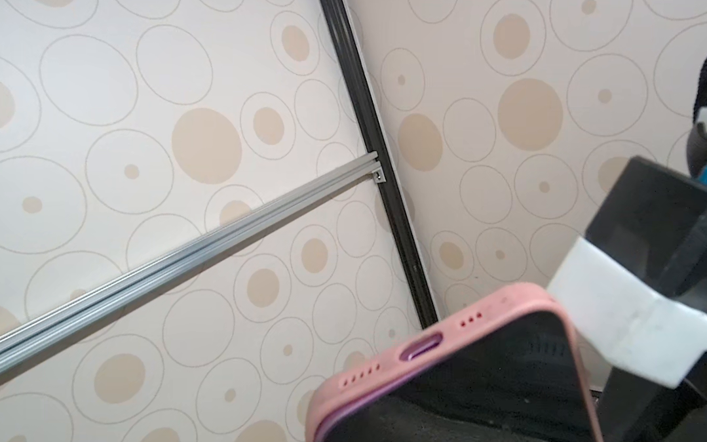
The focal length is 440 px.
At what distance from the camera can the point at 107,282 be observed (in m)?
0.572

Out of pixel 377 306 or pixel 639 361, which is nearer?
pixel 639 361

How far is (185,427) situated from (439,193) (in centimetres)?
55.5

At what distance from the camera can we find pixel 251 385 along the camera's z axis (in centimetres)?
71.4

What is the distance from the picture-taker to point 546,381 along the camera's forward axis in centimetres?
11.6

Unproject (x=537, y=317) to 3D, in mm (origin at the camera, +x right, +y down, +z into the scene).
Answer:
(46, 23, 106)

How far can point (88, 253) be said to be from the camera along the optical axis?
581 mm

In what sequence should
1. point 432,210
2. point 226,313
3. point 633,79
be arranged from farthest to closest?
point 432,210 > point 226,313 > point 633,79

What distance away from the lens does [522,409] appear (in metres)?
0.120

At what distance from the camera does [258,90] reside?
74.9 centimetres

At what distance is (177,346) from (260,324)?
0.128m

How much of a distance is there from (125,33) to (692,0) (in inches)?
28.05

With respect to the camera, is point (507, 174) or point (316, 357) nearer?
point (507, 174)

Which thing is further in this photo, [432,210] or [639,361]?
[432,210]

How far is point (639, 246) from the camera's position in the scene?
10.2cm

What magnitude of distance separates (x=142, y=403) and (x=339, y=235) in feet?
1.304

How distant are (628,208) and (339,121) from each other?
0.776 meters

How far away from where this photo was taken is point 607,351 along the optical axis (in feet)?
0.335

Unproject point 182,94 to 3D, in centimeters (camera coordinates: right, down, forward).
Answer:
(-24.4, -17.1, 66.7)

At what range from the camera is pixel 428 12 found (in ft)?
2.378

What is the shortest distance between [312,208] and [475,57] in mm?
368

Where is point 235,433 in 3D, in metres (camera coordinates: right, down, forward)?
(-0.178, 0.305, 0.694)

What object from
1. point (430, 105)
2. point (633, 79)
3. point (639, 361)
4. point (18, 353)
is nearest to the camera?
point (639, 361)
